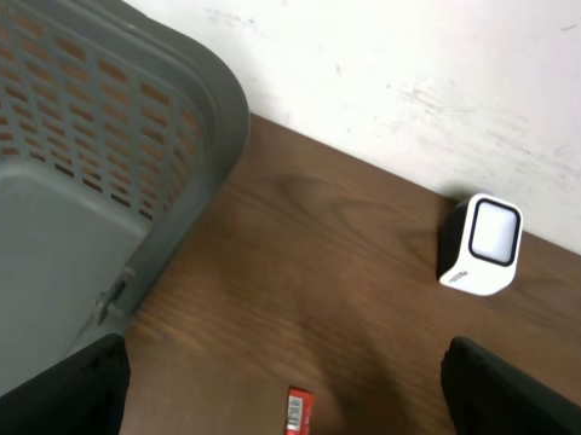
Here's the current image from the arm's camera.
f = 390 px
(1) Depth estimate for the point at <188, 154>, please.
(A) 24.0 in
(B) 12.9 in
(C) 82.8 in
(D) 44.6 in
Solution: (B) 12.9 in
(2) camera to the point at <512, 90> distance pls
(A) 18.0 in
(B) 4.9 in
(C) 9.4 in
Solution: (A) 18.0 in
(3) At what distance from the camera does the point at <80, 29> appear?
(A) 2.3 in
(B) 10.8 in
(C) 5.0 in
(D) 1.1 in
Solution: (B) 10.8 in
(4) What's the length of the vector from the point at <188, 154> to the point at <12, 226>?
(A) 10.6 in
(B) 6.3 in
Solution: (A) 10.6 in
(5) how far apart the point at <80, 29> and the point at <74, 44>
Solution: 0.8 in.
